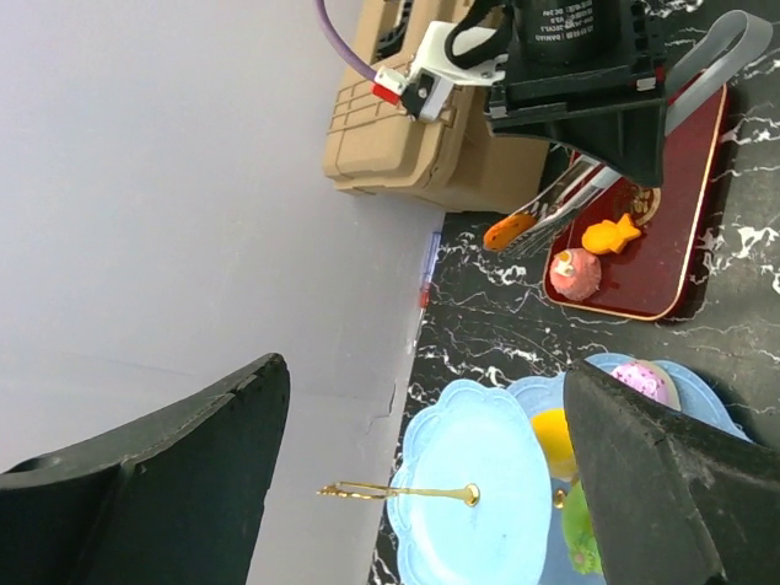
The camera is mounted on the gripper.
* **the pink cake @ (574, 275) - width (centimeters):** 5.4
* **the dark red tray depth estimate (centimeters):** 51.9
